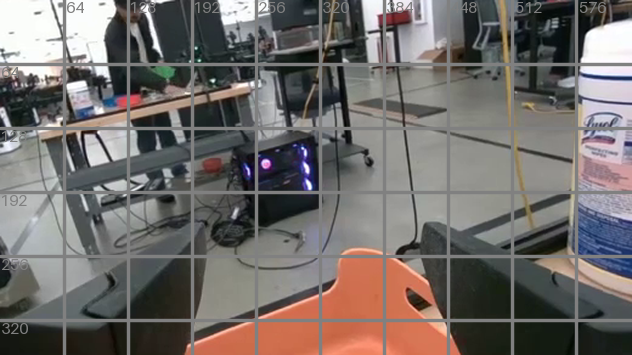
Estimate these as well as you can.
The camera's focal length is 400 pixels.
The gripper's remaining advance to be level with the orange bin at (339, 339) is 15.0cm.
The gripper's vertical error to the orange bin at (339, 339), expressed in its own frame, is 18.0cm down.
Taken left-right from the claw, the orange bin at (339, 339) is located 4.0cm right.
